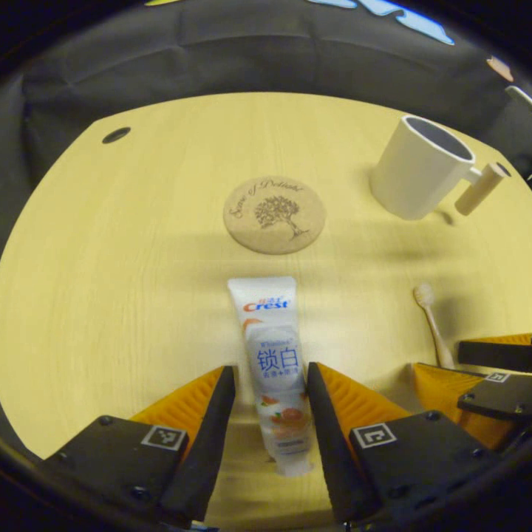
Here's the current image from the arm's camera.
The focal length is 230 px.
Q: To grasp the round cork coaster at pixel x=273, y=211, what opening width is needed, in centimetres? Roughly is fine. Number only.
A: 9
Q: The white toothpaste tube at pixel x=263, y=294 is how far from the camera, in centimetres? Roughly is fine. Number only.
A: 16
Q: closer to camera: the toothbrush at pixel x=424, y=294 or the cup at pixel x=427, y=159?
A: cup
Q: In this picture, how far from the camera is the round cork coaster at pixel x=273, y=211, in centimetres? Roughly is fine. Number only.
A: 20
